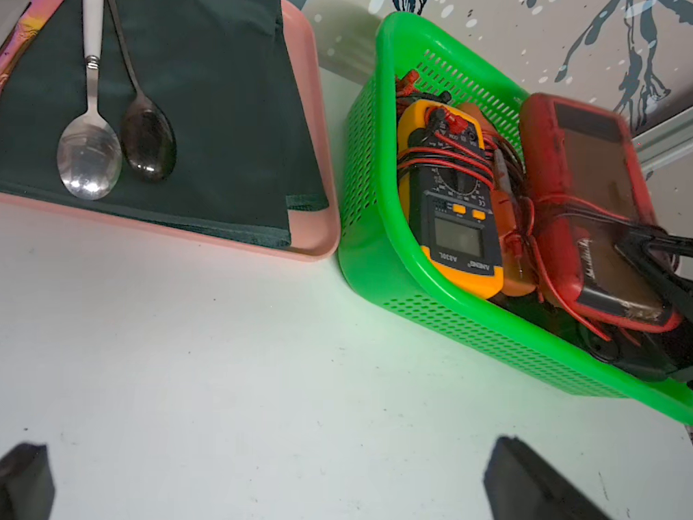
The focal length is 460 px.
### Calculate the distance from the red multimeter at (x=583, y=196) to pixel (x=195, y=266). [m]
Just about 0.291 m.

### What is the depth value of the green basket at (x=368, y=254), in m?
Its depth is about 0.333 m.

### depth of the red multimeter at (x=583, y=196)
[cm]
About 37.6 cm.

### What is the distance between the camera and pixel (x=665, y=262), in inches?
14.2 in from the camera.

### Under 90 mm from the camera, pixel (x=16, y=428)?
No.

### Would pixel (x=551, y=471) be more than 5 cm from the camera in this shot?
Yes.

